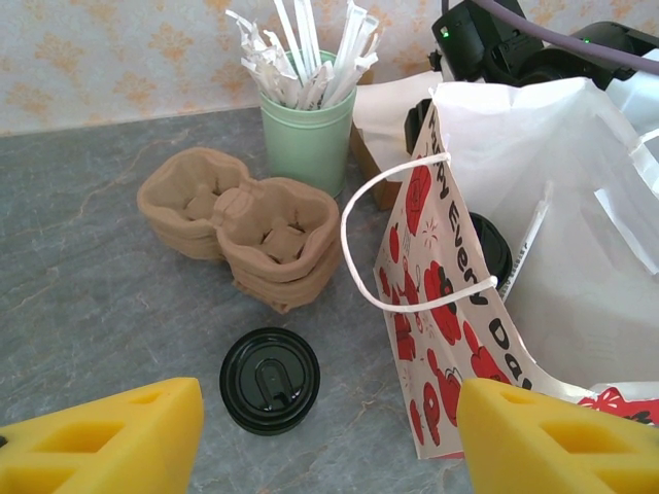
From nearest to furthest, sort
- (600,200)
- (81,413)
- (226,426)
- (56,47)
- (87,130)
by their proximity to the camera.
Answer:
(81,413) → (600,200) → (226,426) → (56,47) → (87,130)

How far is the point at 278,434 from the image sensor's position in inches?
14.50

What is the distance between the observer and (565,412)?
7.3cm

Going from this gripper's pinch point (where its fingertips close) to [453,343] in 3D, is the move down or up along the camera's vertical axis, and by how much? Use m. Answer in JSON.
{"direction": "down", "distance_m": 0.027}

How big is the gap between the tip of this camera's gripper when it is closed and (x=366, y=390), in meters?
0.345

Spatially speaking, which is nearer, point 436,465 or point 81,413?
point 81,413

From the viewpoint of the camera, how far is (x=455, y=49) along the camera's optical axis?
1.176ft

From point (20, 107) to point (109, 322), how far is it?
37.2 cm

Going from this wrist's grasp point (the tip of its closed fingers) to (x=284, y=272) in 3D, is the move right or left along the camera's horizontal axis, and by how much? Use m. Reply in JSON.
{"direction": "left", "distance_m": 0.036}

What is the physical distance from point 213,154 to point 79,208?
214 mm

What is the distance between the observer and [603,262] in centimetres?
28.9

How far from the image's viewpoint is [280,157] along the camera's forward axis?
1.547 ft

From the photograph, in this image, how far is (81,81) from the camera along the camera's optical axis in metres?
0.563

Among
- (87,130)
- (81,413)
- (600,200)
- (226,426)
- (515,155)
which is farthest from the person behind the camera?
(87,130)

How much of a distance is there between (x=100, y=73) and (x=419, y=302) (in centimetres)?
54.0

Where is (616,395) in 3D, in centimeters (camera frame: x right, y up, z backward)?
(12.4, -6.3, -17.1)

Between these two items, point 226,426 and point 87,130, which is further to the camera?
point 87,130

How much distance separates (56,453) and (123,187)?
0.544 m

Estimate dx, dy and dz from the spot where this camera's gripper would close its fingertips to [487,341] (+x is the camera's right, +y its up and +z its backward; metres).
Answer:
(0.085, -0.015, -0.120)

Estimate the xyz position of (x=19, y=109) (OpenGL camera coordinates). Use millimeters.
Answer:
(-439, 199, -577)

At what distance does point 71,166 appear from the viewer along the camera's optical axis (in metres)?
0.556

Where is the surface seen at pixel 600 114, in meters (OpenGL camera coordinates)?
(0.185, 0.089, -0.269)

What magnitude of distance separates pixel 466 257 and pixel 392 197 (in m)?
0.307

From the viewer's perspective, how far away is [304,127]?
1.376 ft

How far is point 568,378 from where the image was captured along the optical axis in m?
0.325

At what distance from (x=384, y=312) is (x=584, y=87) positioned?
283mm

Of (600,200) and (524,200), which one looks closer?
(600,200)
